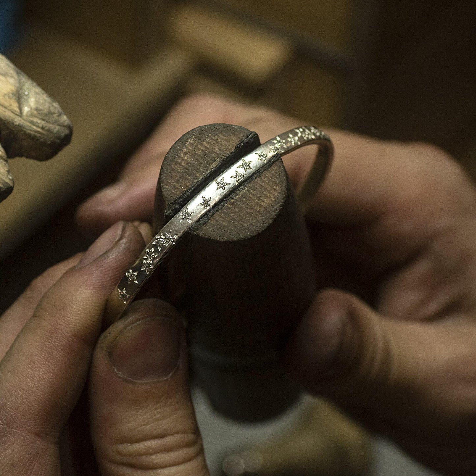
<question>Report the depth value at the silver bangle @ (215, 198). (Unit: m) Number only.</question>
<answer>0.197</answer>
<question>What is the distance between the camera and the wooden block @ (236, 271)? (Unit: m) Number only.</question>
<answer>0.205</answer>
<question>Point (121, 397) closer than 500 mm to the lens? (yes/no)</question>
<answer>yes</answer>
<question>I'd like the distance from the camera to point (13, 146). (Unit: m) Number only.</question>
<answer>0.202</answer>
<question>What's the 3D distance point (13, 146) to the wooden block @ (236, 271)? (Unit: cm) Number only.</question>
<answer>5.8</answer>
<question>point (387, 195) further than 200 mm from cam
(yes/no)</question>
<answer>yes</answer>
